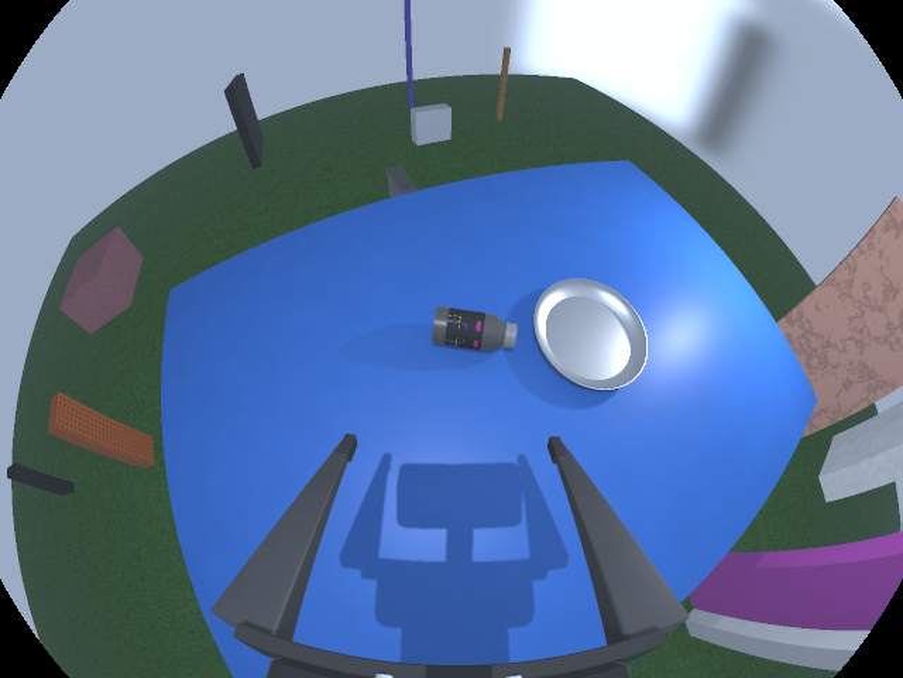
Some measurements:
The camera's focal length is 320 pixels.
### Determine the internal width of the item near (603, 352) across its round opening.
16.8 cm

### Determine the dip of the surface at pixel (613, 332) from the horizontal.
0°

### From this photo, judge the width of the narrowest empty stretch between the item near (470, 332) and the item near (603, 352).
2.6 cm

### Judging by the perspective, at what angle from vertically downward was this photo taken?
29°

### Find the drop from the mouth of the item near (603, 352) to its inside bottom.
1.7 cm

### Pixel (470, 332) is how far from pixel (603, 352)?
18.7 cm

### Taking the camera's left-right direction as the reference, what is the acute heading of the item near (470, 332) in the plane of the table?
9°

